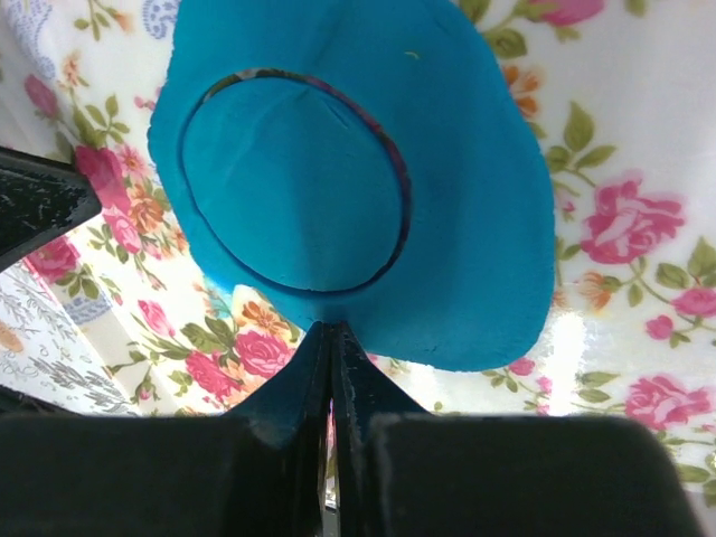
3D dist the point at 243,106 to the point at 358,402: 3.1 inches.
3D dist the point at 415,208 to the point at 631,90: 1.9 inches.
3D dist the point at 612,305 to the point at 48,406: 13.6 inches.
